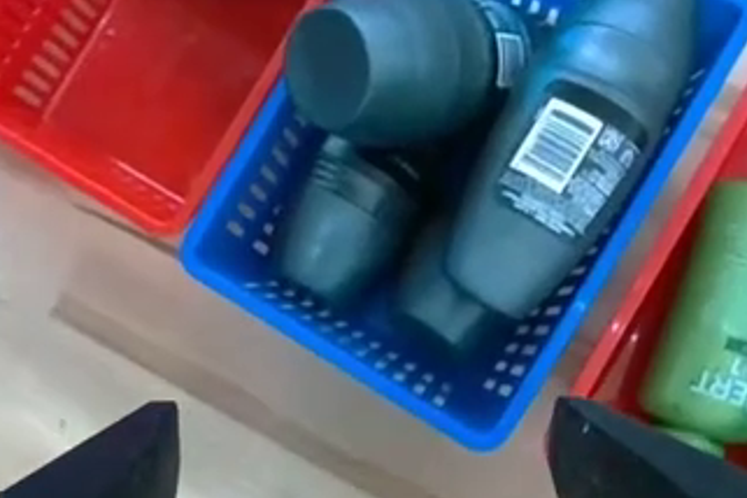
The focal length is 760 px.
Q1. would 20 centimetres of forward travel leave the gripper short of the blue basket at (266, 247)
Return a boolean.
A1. False

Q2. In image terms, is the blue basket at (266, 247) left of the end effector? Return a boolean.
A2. True

